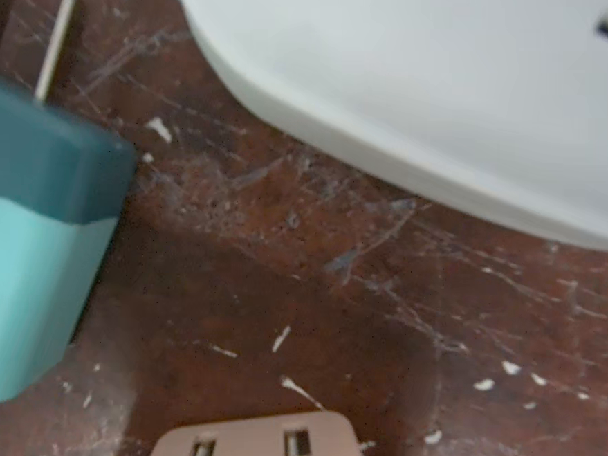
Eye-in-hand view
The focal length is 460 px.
- The white square socket block seen at (523, 90) — depth (mm)?
- 65 millimetres
- The point at (435, 362) — depth (mm)?
- 97 millimetres
- The marble table seen at (559, 448) — depth (mm)?
- 100 millimetres
